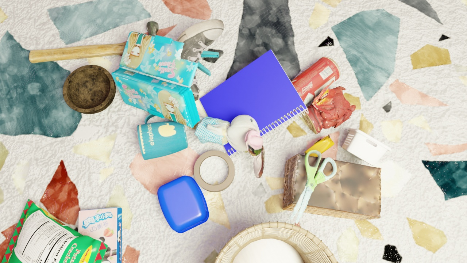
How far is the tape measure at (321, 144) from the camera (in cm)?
76.9
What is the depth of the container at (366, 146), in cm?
74.1
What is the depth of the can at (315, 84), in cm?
80.5
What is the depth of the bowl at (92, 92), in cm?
81.5
